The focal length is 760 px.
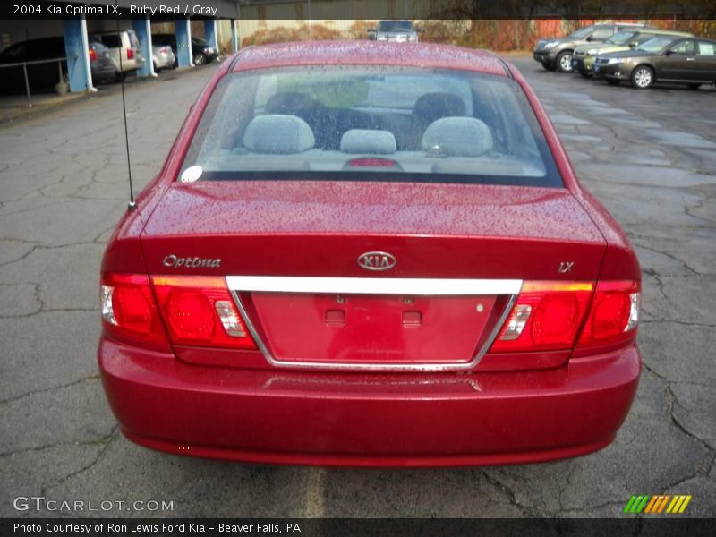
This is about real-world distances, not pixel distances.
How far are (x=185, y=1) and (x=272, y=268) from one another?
29.3 m

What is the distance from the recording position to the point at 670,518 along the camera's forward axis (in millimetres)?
2711

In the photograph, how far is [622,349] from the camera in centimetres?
247

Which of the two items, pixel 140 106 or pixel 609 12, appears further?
pixel 609 12

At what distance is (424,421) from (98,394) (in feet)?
6.39

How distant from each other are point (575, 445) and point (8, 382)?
8.91ft

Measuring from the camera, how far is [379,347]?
89.7 inches

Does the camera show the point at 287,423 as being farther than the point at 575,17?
No

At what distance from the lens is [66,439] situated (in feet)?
10.5

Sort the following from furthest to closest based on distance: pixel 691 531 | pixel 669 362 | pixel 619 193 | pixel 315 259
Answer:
pixel 619 193 > pixel 669 362 > pixel 691 531 > pixel 315 259

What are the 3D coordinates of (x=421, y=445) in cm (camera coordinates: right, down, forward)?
(19, 53, 229)

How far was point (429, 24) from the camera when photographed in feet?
158

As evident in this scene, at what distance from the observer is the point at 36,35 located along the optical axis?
2853 centimetres

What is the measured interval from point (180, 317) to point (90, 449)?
3.72ft

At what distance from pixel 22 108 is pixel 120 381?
16.6 meters

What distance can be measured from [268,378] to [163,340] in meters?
0.36

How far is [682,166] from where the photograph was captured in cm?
1029

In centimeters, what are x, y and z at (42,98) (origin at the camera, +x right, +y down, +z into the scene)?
(-805, -435, 1939)

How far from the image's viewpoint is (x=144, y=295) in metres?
2.33

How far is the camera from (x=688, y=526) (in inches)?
105

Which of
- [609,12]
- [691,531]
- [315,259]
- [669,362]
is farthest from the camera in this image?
[609,12]

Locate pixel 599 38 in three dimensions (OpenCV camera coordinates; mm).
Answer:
(9278, -8865, 29219)

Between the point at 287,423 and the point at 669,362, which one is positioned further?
the point at 669,362
